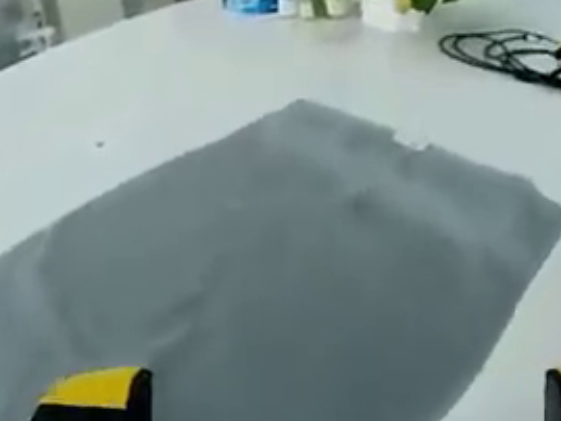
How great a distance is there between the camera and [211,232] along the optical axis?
355mm

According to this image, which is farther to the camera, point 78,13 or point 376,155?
point 78,13

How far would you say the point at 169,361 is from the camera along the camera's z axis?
0.263 metres

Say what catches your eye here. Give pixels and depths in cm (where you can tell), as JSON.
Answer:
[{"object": "white table", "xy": [90, 115], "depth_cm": 56.4}, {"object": "coiled black cable", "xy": [507, 53]}, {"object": "grey towel", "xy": [236, 292], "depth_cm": 30.4}]

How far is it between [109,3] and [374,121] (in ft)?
8.109

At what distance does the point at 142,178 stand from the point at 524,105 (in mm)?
453

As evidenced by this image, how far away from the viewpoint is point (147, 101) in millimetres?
573

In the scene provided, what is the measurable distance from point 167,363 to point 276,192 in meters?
0.181

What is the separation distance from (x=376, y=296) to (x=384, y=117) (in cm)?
25.3

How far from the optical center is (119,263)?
0.337 meters

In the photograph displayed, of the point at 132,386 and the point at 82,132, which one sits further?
the point at 82,132

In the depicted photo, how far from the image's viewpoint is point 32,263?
1.132ft

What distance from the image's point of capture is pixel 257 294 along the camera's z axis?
300mm

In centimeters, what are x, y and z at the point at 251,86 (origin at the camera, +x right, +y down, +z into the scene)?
(-4.2, -16.2, 57.0)

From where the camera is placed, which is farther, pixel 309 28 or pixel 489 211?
pixel 309 28

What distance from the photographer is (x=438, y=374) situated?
236 mm

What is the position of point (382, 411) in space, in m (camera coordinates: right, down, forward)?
(0.052, 0.113, 0.223)

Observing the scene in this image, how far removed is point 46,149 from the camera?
505 millimetres
